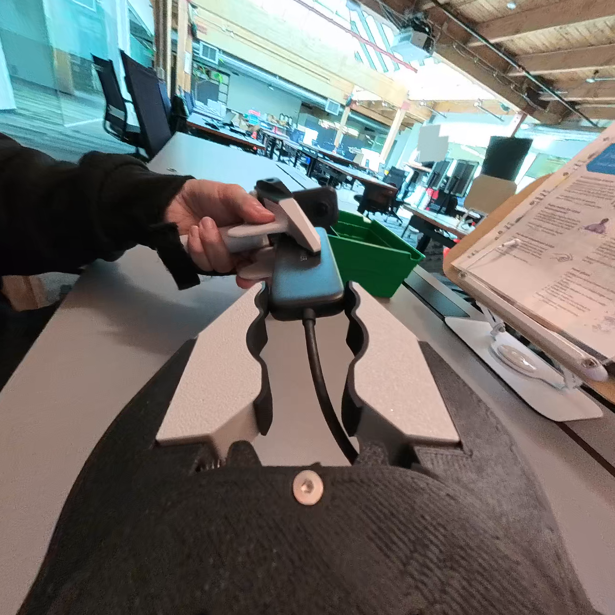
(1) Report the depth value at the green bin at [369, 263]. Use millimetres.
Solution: 450 millimetres
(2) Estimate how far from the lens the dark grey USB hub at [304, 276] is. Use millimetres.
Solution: 146 millimetres
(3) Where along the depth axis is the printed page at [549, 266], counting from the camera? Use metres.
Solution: 0.363 metres
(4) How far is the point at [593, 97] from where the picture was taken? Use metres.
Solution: 4.773 metres
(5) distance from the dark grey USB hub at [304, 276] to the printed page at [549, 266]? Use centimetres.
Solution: 40.7 centimetres
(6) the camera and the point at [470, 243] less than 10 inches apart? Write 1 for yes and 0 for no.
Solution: 0
